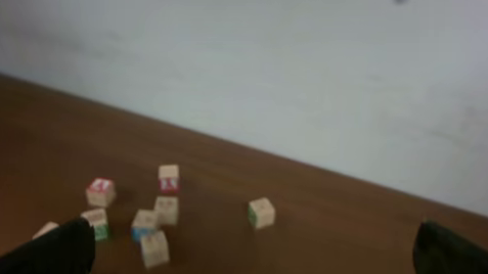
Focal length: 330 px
(1) What is the remaining forward travel for the fingers to reach the pale block @ (261,208)?
[A] 13.0 inches
[B] 8.6 inches
[C] 19.6 inches
Solution: A
(2) Is the pale block @ (261,208) left or right of the robot hand?
[A] right
[B] left
Solution: A
